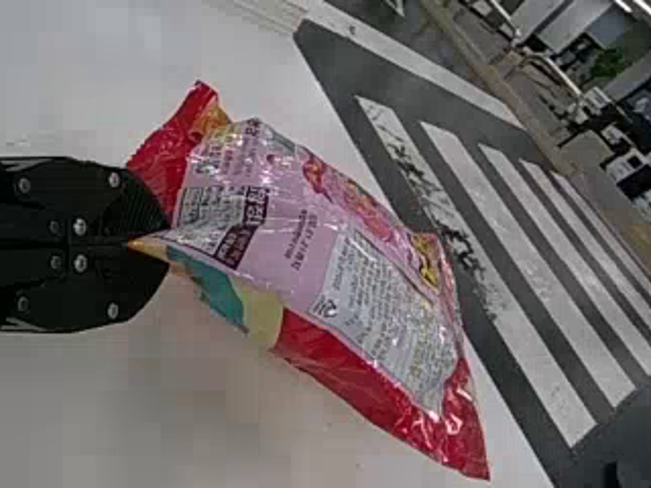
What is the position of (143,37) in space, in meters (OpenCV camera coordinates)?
(-0.178, -0.202, 0.421)

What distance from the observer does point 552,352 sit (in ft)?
7.87

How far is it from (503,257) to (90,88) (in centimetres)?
278.4

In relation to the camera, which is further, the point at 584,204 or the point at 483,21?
the point at 483,21

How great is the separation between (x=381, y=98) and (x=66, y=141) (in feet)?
10.12

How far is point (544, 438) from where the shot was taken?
1866mm

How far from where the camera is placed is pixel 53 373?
208 mm

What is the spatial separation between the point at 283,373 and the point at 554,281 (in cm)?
321.9

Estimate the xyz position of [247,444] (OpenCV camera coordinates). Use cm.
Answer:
(-4.5, 11.4, 24.9)

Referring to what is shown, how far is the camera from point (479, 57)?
652.6 cm

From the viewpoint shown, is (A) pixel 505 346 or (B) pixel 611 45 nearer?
(A) pixel 505 346

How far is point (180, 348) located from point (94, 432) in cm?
6.4

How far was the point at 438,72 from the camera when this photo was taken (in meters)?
4.84

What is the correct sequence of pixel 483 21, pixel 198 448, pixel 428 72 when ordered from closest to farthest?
pixel 198 448
pixel 428 72
pixel 483 21

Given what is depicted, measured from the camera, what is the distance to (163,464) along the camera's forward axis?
8.49 inches

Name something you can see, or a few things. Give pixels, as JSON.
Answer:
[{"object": "pink bag", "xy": [296, 234]}]

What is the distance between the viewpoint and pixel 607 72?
11.66 meters

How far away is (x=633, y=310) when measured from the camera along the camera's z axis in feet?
12.93
